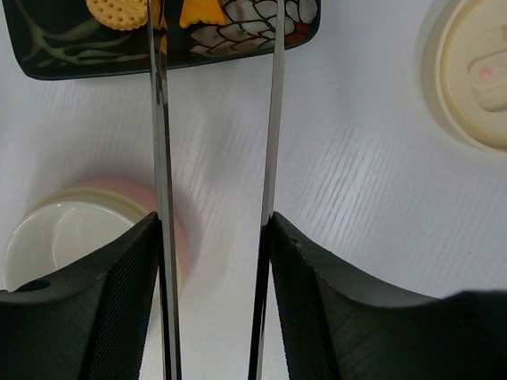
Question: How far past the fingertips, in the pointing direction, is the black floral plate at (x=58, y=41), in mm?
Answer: 127

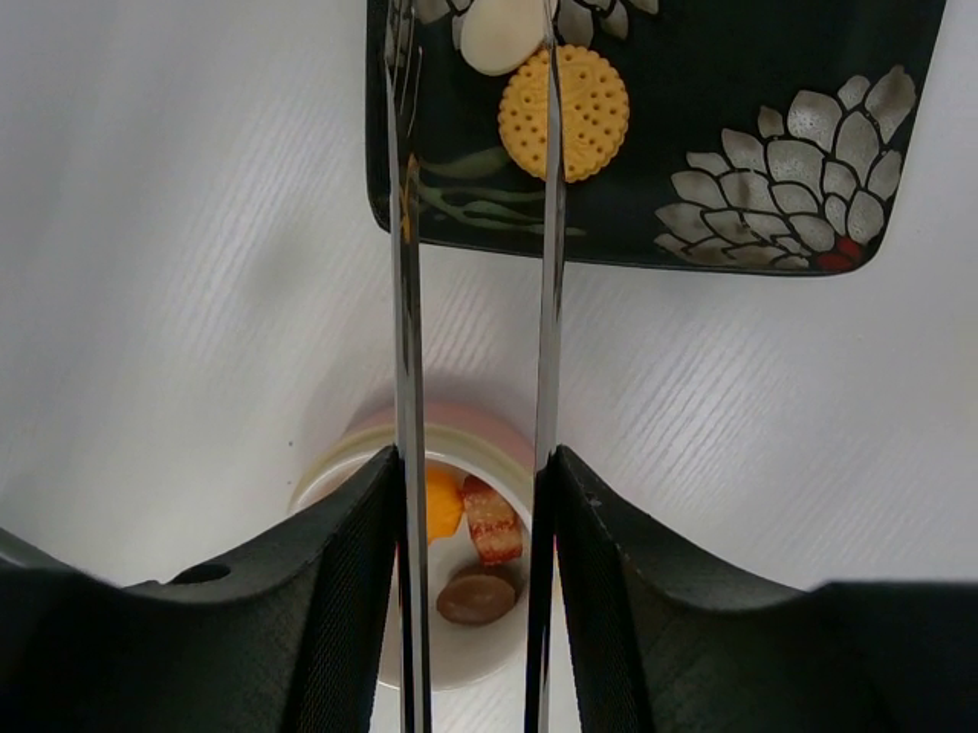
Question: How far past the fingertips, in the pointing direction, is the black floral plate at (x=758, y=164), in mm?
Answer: 123

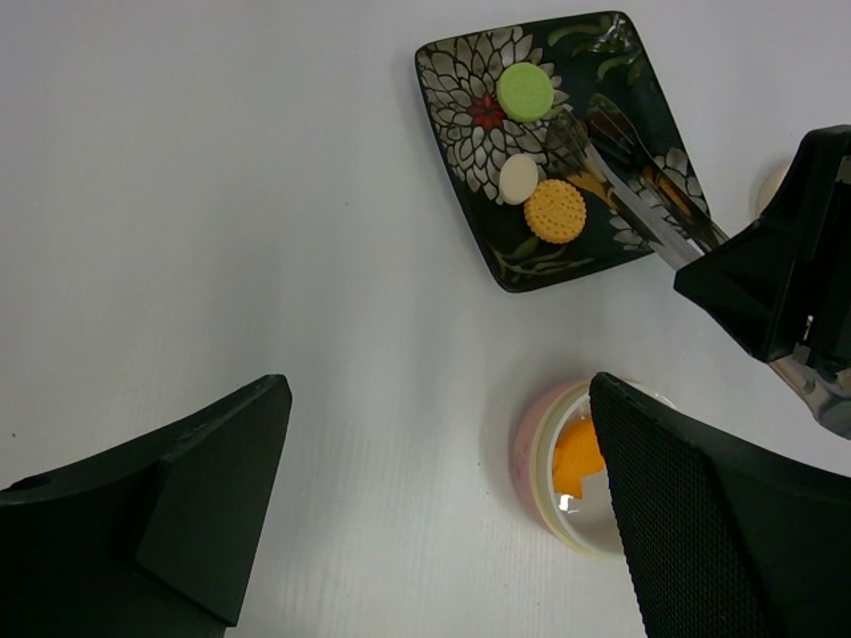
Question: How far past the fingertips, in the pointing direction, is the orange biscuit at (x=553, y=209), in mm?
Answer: 221

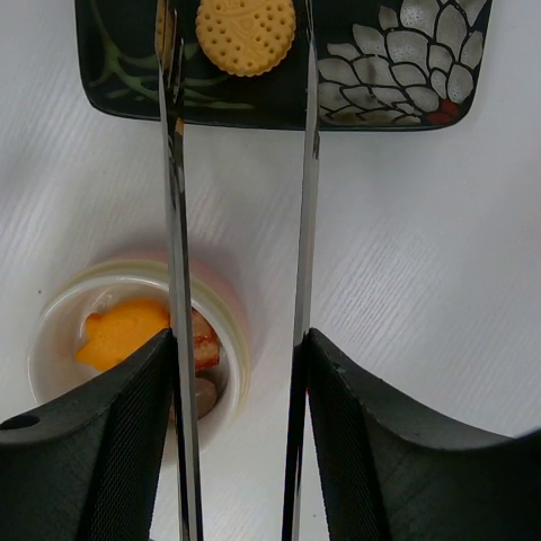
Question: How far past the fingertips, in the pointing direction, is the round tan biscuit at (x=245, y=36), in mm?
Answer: 143

